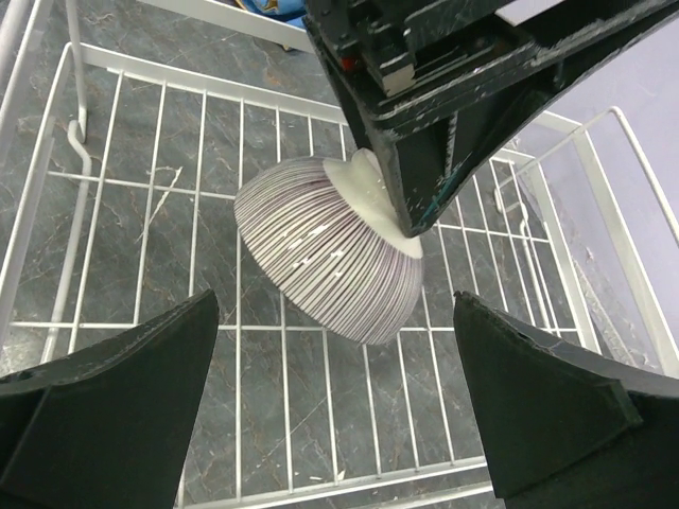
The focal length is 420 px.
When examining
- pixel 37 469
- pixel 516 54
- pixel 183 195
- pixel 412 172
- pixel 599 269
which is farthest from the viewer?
pixel 599 269

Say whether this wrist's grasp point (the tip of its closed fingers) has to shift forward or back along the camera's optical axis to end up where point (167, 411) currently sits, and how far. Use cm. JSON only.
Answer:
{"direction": "back", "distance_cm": 4.5}

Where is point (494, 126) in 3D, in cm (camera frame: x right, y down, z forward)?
(5.8, -4.8, 15.4)

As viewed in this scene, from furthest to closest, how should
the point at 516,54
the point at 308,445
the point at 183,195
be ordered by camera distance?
the point at 183,195 → the point at 308,445 → the point at 516,54

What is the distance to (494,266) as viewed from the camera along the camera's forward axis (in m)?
0.405

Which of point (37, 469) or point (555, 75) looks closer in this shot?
point (37, 469)

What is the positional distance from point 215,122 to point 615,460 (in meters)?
0.336

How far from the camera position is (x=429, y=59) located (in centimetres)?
12.3

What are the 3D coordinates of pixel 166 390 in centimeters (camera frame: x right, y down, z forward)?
(-4.4, 3.4, 10.4)

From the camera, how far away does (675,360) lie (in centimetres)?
28.5

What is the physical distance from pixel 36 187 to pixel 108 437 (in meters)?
0.184

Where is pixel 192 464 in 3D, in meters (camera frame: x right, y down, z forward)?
(-0.083, 0.118, 0.232)

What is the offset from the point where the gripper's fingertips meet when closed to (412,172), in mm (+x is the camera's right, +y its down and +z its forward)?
(30, -49, 9)

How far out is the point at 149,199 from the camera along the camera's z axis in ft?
0.891

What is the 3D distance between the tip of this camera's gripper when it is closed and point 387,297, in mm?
41

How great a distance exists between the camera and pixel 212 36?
37.0 centimetres

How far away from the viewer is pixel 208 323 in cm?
13.7

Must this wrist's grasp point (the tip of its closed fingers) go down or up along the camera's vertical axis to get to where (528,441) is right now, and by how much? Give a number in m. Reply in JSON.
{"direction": "down", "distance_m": 0.024}

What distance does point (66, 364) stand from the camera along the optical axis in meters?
0.083

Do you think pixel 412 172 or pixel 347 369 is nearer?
pixel 412 172

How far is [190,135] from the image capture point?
12.55 inches

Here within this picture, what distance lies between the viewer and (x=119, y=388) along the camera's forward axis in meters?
0.082

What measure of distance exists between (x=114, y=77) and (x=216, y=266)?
0.168 m

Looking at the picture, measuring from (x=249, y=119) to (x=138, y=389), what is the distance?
0.299 m

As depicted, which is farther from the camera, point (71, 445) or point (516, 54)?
point (516, 54)

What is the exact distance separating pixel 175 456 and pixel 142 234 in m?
0.195
